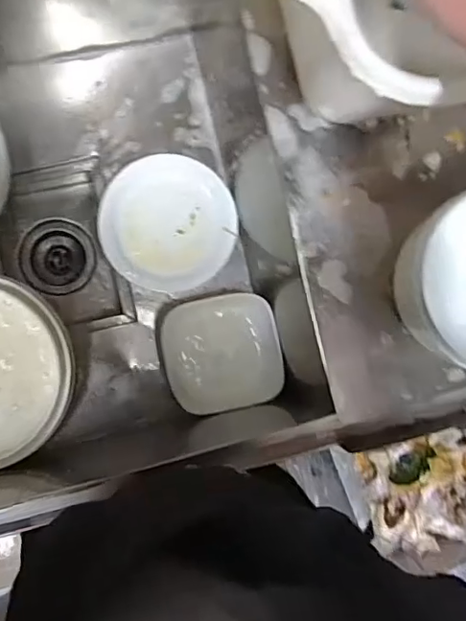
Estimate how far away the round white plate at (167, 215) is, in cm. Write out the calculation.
Endpoints: (169, 153), (169, 295)
Actual size: about 20.1 cm
Size in pixels = 295 - 153 = 142 px
Focal length: about 550 px
Distance from the camera = focal length * actual size / size in pixels = 550 * 20.1 / 142 = 77.9 cm
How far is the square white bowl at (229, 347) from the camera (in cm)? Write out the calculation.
Endpoints: (163, 367), (279, 340)
Actual size: about 16.0 cm
Size in pixels = sqrt((279 - 163)^2 + (367 - 340)^2) = 119 px
Distance from the camera = focal length * actual size / size in pixels = 550 * 16.0 / 119 = 73.9 cm
